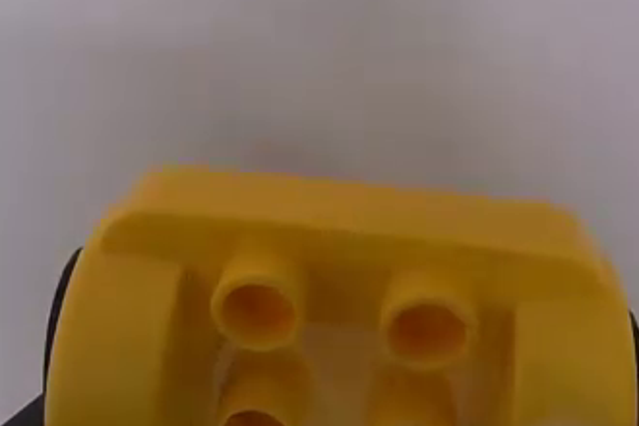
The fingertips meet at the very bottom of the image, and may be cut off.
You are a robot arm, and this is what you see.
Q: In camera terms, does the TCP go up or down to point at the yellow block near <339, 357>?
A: up
